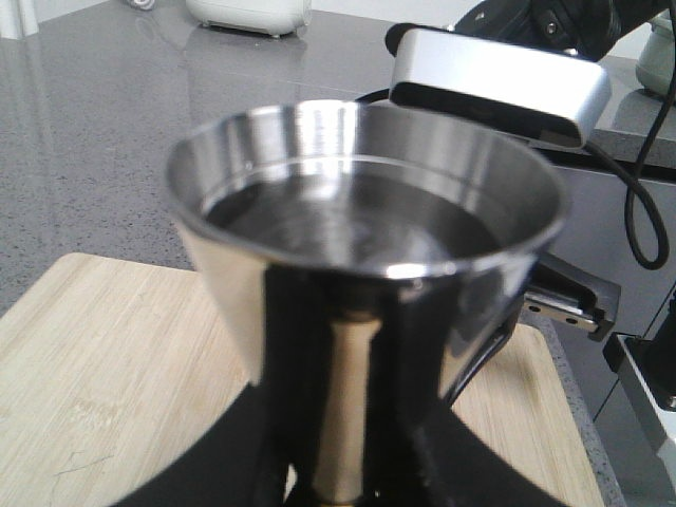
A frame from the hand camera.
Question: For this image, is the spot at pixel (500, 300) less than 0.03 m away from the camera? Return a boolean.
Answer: False

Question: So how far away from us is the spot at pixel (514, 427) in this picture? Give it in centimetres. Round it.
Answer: 24 cm

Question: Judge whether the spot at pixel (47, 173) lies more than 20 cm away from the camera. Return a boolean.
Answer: True

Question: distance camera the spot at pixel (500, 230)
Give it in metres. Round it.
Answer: 0.10 m

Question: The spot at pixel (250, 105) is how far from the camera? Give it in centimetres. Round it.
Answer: 60 cm

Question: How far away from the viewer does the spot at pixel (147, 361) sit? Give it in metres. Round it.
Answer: 0.24 m

